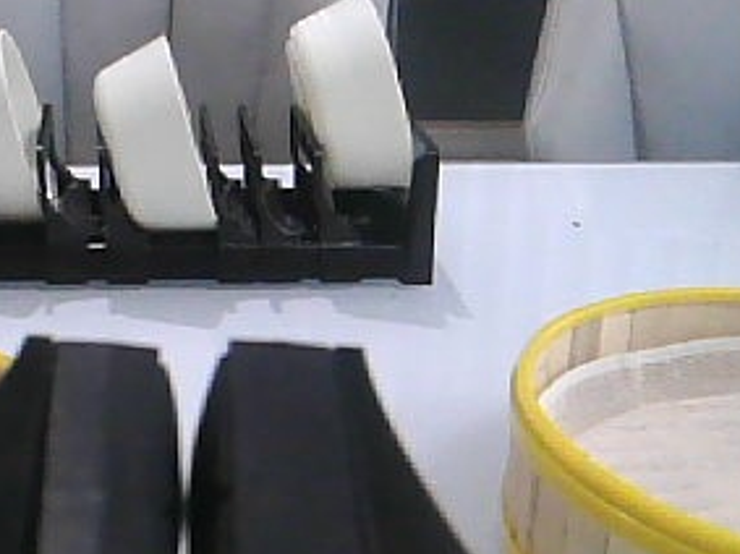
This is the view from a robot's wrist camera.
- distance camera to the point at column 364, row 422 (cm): 11
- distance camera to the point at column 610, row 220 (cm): 86
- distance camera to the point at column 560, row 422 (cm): 51
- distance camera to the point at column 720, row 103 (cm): 114
